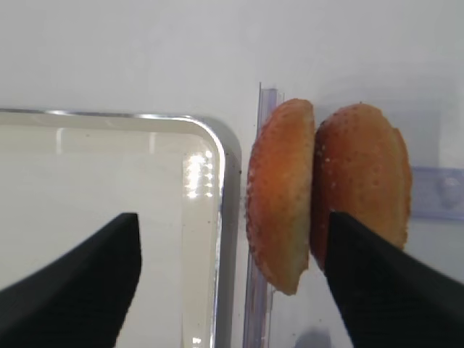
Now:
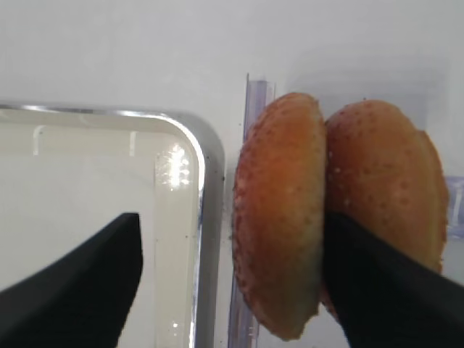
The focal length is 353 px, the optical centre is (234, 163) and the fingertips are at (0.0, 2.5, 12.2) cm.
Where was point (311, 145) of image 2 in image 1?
[303, 141]
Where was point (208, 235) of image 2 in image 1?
[227, 221]
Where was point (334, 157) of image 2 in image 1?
[326, 150]
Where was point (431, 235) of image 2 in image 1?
[397, 209]
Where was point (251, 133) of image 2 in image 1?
[260, 132]
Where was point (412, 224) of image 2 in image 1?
[382, 199]
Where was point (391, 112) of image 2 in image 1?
[372, 113]
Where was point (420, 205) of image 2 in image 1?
[388, 185]
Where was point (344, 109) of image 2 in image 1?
[337, 111]
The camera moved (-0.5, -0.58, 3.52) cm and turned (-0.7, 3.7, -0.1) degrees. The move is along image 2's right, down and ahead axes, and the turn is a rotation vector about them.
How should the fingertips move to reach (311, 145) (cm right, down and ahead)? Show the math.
Same point in image 1: (303, 141)
Lens distortion: small
With the camera's turn undone = (303, 141) rotated by (0.7, -3.7, 0.1) degrees = (280, 137)
Shift in x = 280 - 311 = -31 px
Pixels from centre = 280 - 234 = 46 px
Depth = (focal length · move right - pixels from centre · move ahead) / shift = (353 · (-0.5) - 46 · 3.52) / (-31) = (-176.5 - 161.92) / (-31) = -338.42 / (-31) = 10.9 cm
Right of the camera = (x - centre x) · depth / focal length = (311 - 234) · 10.9 / 353 = 2.4 cm
Down from the camera = (y - centre y) · depth / focal length = (145 - 163) · 10.9 / 353 = -0.6 cm
Offset = (right, down, depth) - fingertips = (2.4, -0.6, 10.9) - (0.0, 2.5, 12.2) = (2.4, -3.1, -1.3) cm
Between the fingers? no
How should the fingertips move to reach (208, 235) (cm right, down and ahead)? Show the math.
Same point in image 1: (227, 221)
Lens distortion: small
With the camera's turn undone = (227, 221) rotated by (0.7, -3.7, 0.1) degrees = (204, 217)
Shift in y = 217 - 235 = -18 px
Pixels from centre = 217 - 163 = 54 px
Depth = (focal length · move down - pixels from centre · move ahead) / shift = (353 · (-0.58) - 54 · 3.52) / (-18) = (-204.74 - 190.08) / (-18) = -394.82 / (-18) = 21.9 cm
Right of the camera = (x - centre x) · depth / focal length = (208 - 234) · 21.9 / 353 = -1.6 cm
Down from the camera = (y - centre y) · depth / focal length = (235 - 163) · 21.9 / 353 = 4.5 cm
Offset = (right, down, depth) - fingertips = (-1.6, 4.5, 21.9) - (0.0, 2.5, 12.2) = (-1.6, 2.0, 9.7) cm
Between the fingers? no
